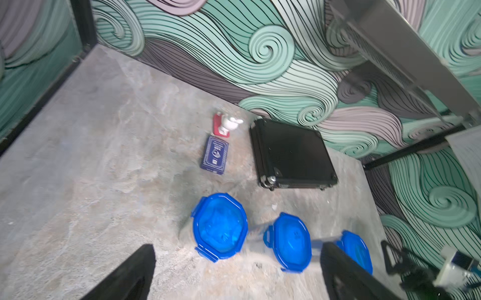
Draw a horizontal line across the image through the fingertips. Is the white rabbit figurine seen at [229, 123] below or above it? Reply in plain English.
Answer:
The white rabbit figurine seen at [229, 123] appears above the fingertips in the image.
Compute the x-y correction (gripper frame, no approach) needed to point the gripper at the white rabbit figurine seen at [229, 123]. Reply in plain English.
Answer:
The in-plane displacement from the gripper axis to the white rabbit figurine seen at [229, 123] amounts to 0.019 metres left and 0.048 metres down.
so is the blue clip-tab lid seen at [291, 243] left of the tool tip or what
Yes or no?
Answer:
no
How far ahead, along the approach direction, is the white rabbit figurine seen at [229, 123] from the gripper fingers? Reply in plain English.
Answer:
That'd be 0.371 metres.
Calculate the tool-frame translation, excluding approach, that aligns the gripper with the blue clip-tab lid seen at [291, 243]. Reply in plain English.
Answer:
To center the blue clip-tab lid seen at [291, 243] on the tool axis, the gripper moves 0.094 metres right and 0.170 metres down.
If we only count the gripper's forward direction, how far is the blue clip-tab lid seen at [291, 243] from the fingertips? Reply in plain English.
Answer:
Around 0.130 metres to go.
